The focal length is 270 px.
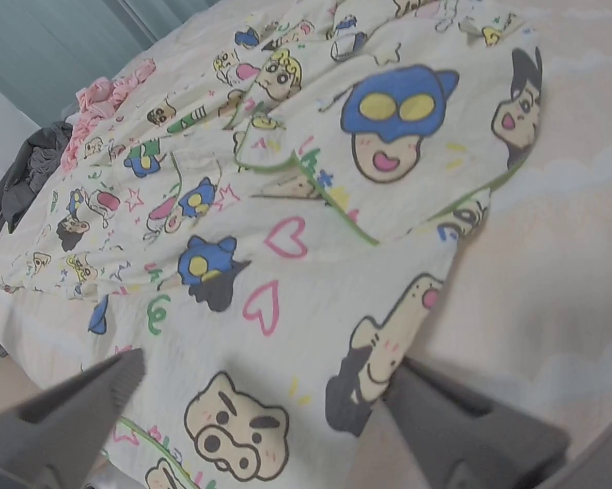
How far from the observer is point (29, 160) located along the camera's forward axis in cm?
51.5

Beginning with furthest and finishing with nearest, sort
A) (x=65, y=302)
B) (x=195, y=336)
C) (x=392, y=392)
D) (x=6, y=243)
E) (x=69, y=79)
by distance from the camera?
(x=69, y=79) → (x=6, y=243) → (x=65, y=302) → (x=195, y=336) → (x=392, y=392)

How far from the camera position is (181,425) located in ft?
0.317

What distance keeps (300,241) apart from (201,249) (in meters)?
0.063

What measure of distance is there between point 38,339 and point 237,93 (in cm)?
32.0

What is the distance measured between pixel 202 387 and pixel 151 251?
107mm

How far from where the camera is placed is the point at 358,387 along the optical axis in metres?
0.085

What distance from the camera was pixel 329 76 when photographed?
0.575ft

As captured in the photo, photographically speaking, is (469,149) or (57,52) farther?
(57,52)

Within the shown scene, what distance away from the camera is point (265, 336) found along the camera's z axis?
104 mm

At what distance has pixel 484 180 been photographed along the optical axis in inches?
3.57

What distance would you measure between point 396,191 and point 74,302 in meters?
0.258

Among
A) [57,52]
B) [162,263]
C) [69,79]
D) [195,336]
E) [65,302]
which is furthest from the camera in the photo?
[69,79]

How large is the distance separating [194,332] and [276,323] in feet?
0.139

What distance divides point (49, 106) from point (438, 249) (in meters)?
2.767

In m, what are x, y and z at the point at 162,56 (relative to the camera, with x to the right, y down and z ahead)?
(-0.415, -0.577, 0.615)

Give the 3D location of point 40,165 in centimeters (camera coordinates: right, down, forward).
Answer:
(-78.6, -22.4, 52.4)

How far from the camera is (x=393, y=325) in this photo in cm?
8.9

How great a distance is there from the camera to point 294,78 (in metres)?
0.177

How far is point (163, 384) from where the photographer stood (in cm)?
10.6

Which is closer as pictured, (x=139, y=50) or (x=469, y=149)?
(x=469, y=149)

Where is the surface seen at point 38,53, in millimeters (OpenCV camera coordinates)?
(-1845, -1363, 985)

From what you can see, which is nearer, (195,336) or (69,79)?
(195,336)
